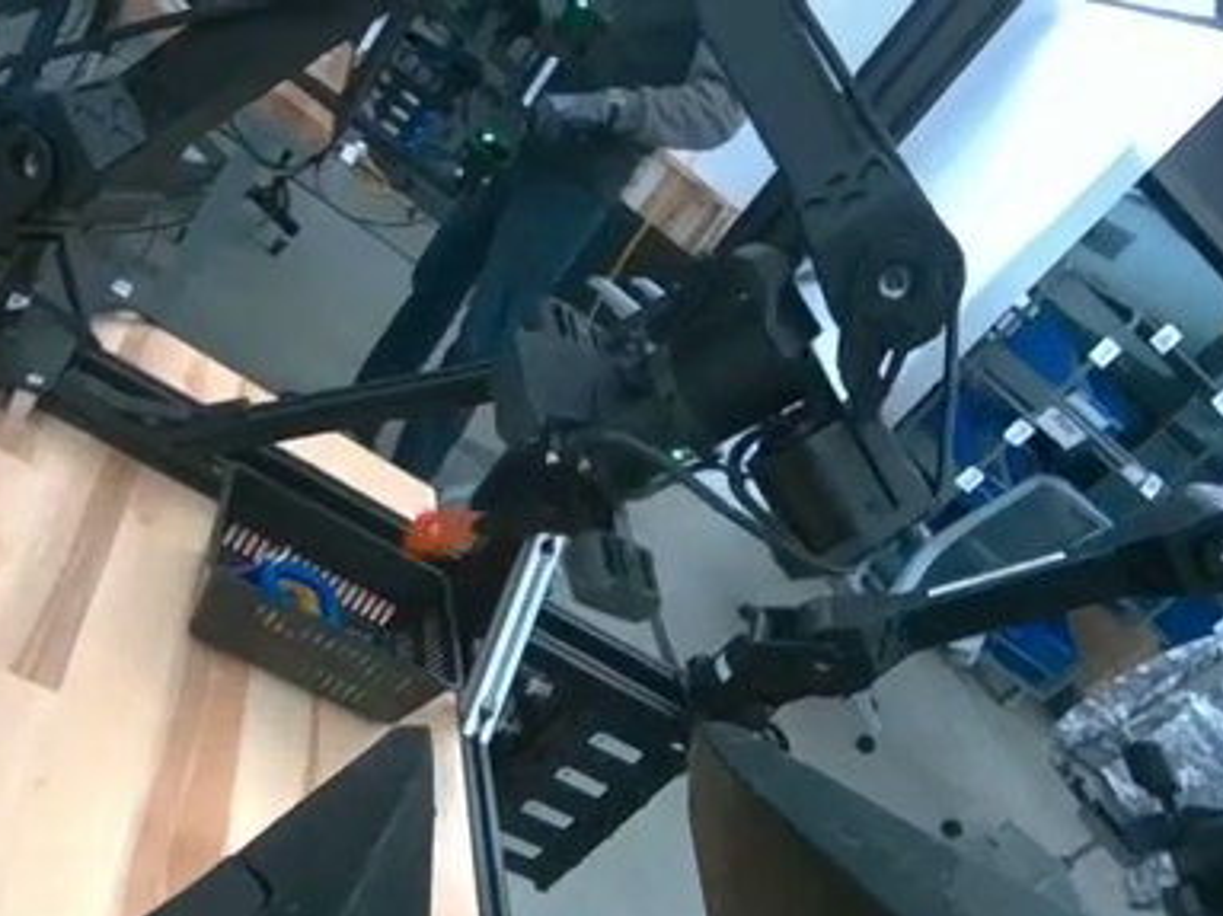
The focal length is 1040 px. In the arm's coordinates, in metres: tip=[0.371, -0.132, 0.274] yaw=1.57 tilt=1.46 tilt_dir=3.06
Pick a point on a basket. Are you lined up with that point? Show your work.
Basket: pixel (320, 623)
Where the gripper would land if it went straight down: below the picture
Error right in the picture ≈ 0.042 m
Error up in the picture ≈ 0.385 m
Picture right, in the arm's axes = (cos(yaw), sin(yaw)) = (cos(1.57), sin(1.57)) = (0.001, 1.000)
Picture up, in the arm's axes = (-sin(yaw), cos(yaw)) = (-1.000, 0.001)
Move = error right × picture right + error up × picture up = 0.042 × (0.001, 1.000) + 0.385 × (-1.000, 0.001) = (-0.385, 0.042) m
Target = tip + move = (0.371, -0.132) + (-0.385, 0.042) = (-0.014, -0.090) m
Length of the move = √((-0.385)² + 0.042²) = 0.387 m
Lined up (within 0.02 m)? 0.387 ≥ 0.02, so no
